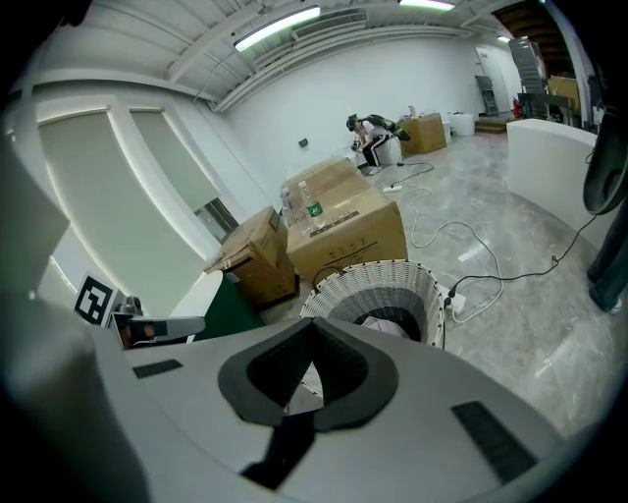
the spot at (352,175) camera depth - 33.2 in
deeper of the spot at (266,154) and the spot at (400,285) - the spot at (266,154)
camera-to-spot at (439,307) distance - 10.3 in
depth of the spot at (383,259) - 27.6 in
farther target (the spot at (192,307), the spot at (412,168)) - the spot at (412,168)
